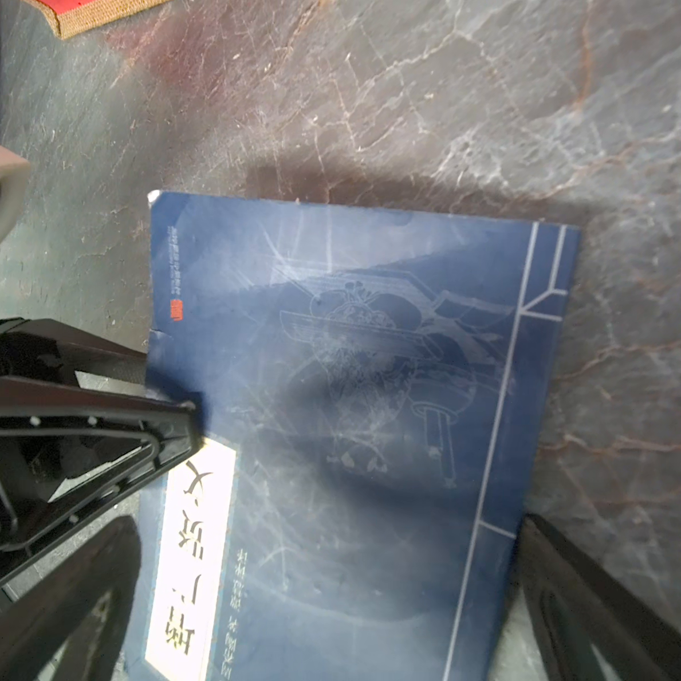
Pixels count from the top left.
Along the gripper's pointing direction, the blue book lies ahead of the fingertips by 3.7 centimetres.
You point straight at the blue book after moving 0.7 centimetres right and 3.6 centimetres up.
